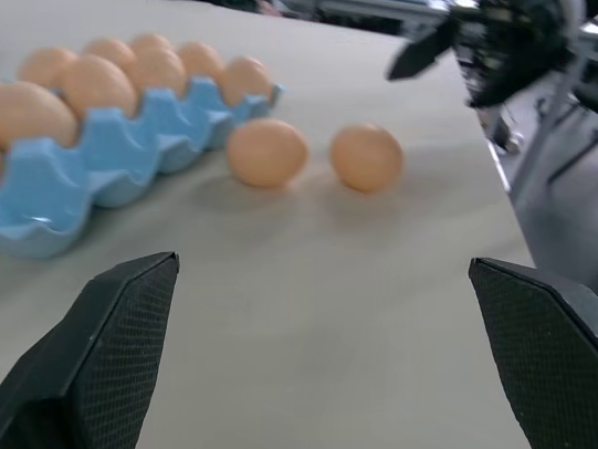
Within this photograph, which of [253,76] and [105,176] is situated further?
[253,76]

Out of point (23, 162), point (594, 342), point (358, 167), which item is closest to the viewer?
point (594, 342)

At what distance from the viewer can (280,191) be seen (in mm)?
293

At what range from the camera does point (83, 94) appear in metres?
0.24

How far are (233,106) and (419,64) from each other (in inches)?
5.70

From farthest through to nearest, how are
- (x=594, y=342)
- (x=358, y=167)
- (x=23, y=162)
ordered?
(x=358, y=167), (x=23, y=162), (x=594, y=342)

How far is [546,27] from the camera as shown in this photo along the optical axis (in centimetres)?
28.5

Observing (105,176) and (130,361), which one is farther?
(105,176)

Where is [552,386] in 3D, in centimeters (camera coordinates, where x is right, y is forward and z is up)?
(4.2, 7.1, -2.7)

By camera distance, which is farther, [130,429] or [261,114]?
[261,114]

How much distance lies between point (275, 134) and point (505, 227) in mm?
158

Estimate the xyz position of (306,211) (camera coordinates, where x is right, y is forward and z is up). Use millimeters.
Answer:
(4, 278, 8)

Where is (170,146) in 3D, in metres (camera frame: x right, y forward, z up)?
(-0.073, 0.249, 0.044)

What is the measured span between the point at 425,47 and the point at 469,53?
0.03m

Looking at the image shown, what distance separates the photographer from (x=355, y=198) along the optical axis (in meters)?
0.29

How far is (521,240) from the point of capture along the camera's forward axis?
0.27 metres

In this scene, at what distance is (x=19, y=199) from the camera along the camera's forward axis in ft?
0.65

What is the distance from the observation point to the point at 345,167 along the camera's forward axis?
275 millimetres

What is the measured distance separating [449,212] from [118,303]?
258mm

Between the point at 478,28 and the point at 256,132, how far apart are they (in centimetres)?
17.4

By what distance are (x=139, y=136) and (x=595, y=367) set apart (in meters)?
0.24

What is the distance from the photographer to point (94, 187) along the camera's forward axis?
0.21 m

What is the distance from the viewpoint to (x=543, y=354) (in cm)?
7.4
